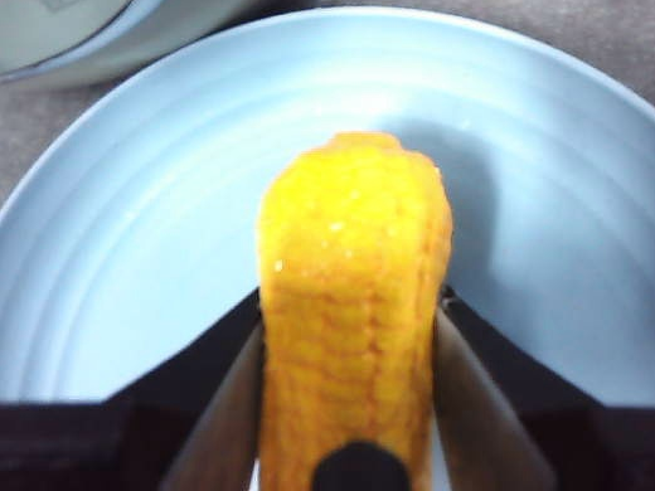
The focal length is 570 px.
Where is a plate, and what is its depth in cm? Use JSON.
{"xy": [600, 238], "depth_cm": 12.9}
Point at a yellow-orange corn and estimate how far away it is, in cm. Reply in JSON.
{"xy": [354, 232], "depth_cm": 10.1}
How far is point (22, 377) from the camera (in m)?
0.156
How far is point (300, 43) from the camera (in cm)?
14.5
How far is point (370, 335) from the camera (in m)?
0.098
